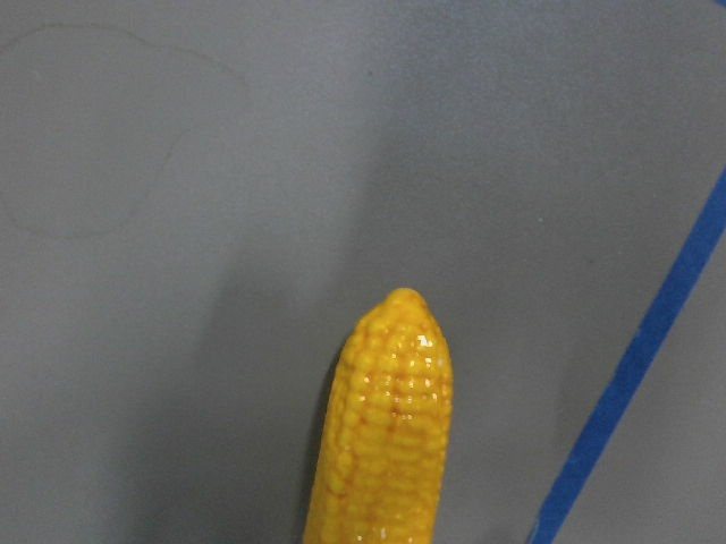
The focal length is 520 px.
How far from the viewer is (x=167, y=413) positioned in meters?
0.178

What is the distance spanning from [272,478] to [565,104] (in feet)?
0.519

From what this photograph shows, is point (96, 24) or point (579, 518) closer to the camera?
point (96, 24)

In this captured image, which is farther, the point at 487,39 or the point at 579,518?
the point at 579,518

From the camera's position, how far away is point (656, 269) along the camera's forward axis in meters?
0.173

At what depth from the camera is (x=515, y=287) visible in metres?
0.174

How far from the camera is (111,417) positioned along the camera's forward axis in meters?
0.178

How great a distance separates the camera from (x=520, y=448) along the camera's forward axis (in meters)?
0.181

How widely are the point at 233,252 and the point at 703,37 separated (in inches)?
6.46

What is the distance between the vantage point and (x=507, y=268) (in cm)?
17.3

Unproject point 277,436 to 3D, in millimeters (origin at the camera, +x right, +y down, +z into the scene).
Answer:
(-29, 57, 180)

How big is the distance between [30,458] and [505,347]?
16.7 centimetres

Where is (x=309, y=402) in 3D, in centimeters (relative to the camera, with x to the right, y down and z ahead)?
(-1.8, 4.5, 17.8)

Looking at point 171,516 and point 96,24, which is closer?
point 96,24

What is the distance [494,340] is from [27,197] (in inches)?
6.25

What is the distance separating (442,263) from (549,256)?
35 mm

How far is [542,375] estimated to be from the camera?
0.178 metres

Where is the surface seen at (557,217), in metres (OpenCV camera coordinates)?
(0.063, -0.017, 0.171)

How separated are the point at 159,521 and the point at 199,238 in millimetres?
101

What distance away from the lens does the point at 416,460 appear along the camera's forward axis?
14.2cm

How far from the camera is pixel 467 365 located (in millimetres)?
177
